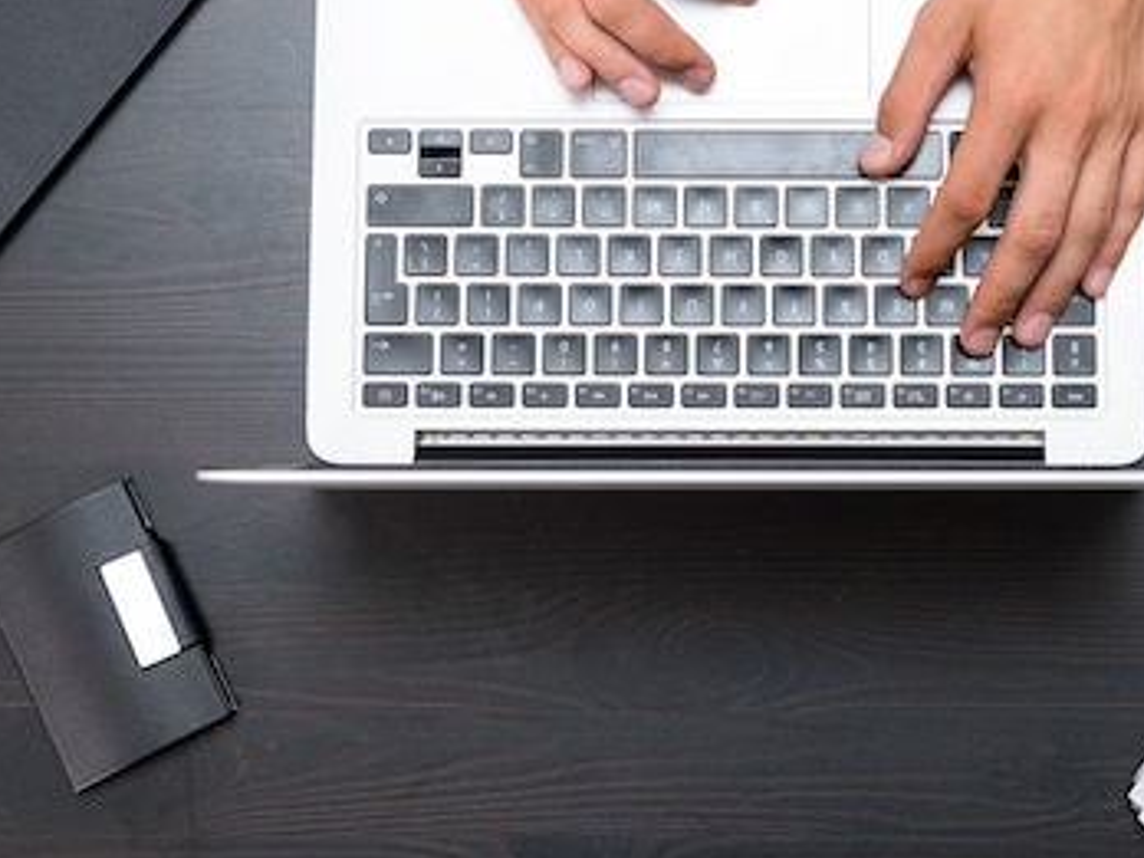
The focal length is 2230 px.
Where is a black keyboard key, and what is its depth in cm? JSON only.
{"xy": [767, 156], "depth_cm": 81.6}
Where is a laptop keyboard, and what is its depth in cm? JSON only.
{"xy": [675, 277], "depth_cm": 80.9}
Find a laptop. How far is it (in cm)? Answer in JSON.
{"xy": [665, 235], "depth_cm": 81.1}
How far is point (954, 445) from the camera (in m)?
0.808
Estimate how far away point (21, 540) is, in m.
0.832
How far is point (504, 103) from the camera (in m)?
0.820
